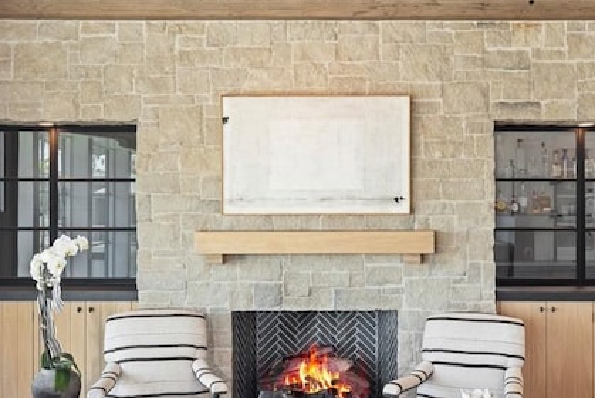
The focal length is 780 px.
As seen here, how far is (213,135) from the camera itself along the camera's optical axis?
4.77 meters

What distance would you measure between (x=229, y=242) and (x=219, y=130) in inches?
27.1

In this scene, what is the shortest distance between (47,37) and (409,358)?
2.95 m

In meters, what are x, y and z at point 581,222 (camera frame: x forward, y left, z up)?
(5.07, -1.87, -0.15)

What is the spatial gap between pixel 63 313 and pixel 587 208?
3422mm

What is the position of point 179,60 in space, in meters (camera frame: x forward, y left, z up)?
(4.78, 0.72, 0.84)

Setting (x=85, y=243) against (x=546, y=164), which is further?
(x=546, y=164)

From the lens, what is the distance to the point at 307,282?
4775 millimetres

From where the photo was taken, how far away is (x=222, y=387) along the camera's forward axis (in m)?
4.08

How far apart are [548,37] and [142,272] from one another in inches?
112

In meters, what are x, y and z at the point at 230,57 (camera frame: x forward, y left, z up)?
(4.76, 0.40, 0.86)

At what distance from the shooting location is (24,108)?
15.9 ft

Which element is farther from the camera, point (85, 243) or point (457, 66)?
point (457, 66)

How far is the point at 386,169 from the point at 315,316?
1115 millimetres

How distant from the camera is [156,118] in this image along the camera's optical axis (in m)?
4.79

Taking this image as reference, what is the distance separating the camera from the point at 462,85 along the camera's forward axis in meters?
4.70

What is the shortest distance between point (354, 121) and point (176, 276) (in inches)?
56.6

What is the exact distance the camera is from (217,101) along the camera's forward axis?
4754 millimetres

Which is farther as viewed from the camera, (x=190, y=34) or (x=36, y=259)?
(x=190, y=34)

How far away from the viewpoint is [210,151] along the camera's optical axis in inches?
188

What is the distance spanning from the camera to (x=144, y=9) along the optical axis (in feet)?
15.3
